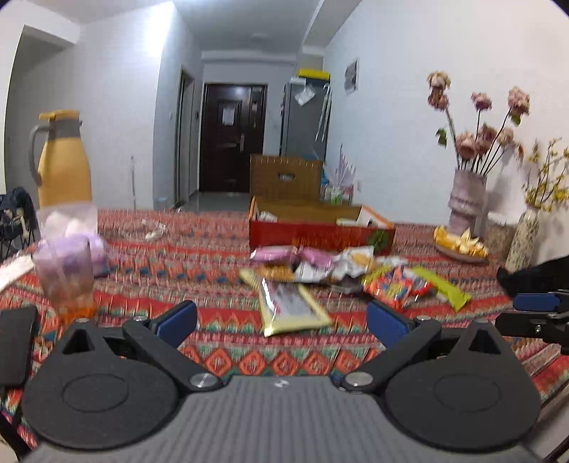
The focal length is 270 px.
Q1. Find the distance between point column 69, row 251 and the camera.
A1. 23.9 centimetres

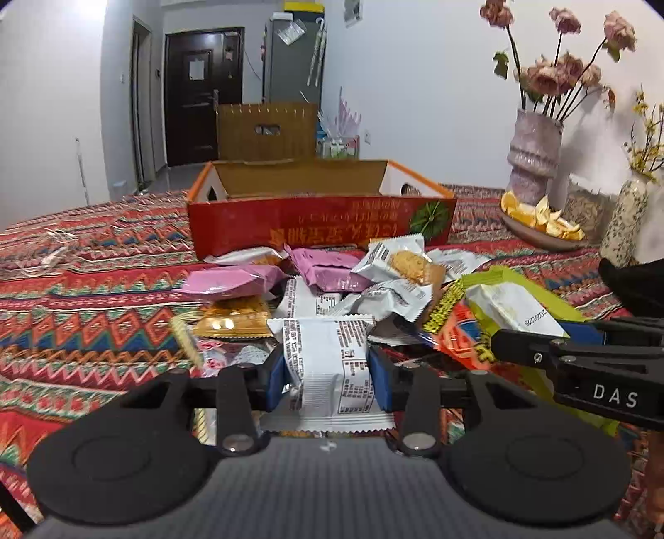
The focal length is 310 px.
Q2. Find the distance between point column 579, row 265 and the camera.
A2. 39.0 centimetres

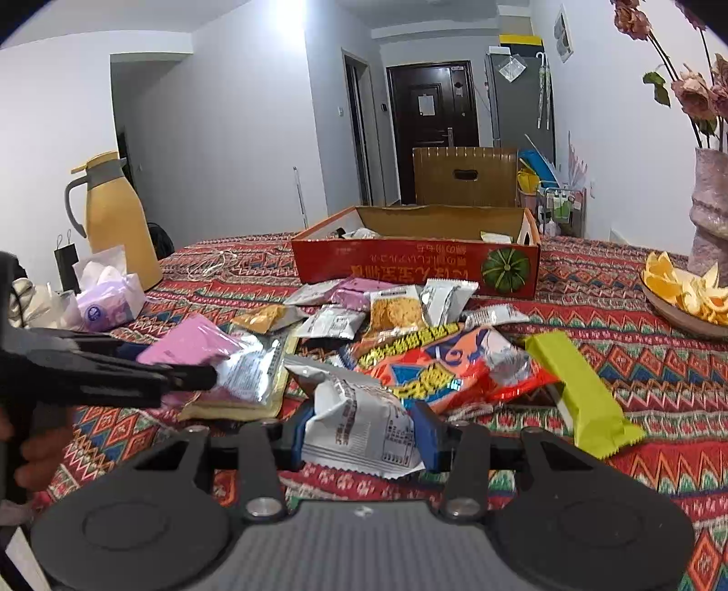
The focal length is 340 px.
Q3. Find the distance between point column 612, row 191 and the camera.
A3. 112.4 centimetres

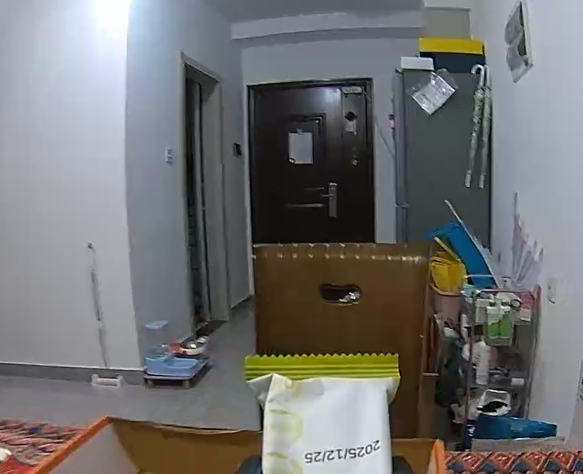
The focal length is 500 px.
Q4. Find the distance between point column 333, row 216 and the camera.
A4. 467.5 centimetres

